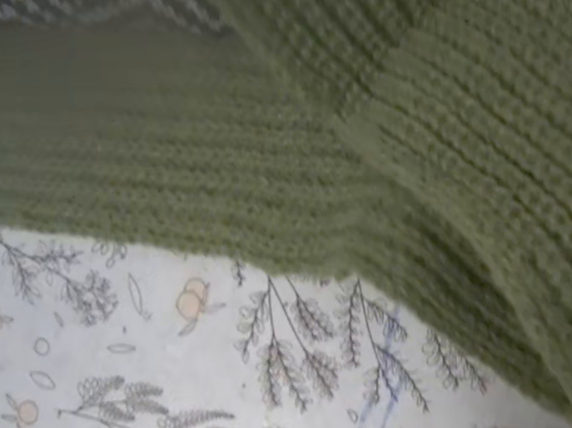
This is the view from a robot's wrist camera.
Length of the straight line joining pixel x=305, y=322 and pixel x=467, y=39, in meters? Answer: Around 0.096 meters.
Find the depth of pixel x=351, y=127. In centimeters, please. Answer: 17.9 centimeters, roughly.
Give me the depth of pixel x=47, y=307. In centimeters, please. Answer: The camera is 23.4 centimeters from pixel x=47, y=307.
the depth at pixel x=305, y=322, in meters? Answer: Its depth is about 0.187 meters.
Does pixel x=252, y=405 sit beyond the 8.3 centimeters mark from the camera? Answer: Yes
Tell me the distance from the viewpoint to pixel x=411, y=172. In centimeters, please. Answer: Looks like 16.3 centimeters.
